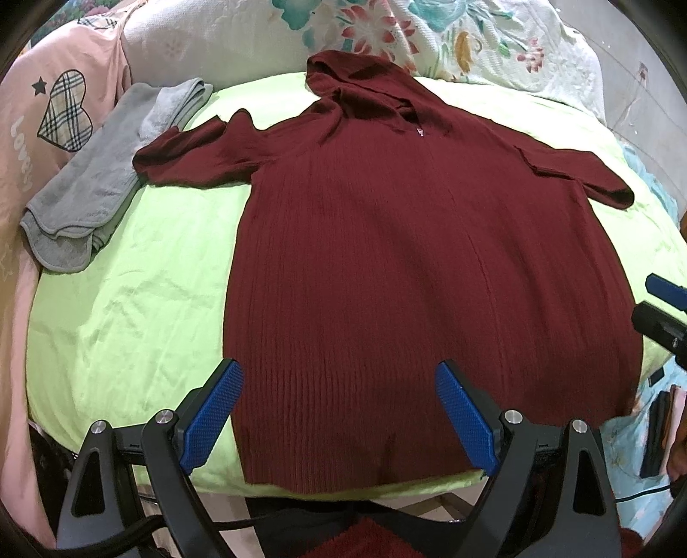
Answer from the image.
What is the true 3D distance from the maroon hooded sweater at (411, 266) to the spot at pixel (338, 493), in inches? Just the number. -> 7.2
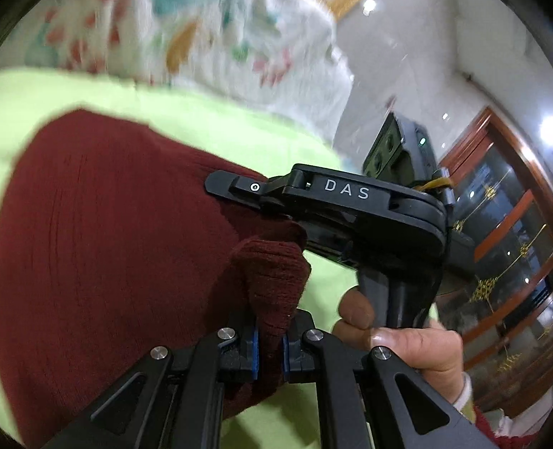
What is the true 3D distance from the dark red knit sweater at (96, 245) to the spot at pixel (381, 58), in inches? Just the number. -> 54.2
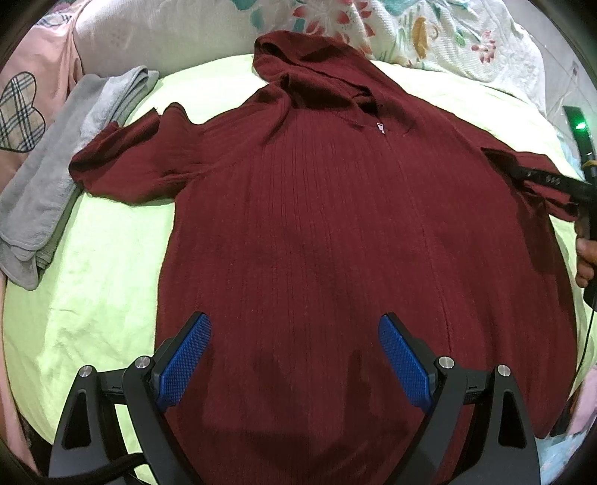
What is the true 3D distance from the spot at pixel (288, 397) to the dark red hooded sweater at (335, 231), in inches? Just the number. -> 4.9
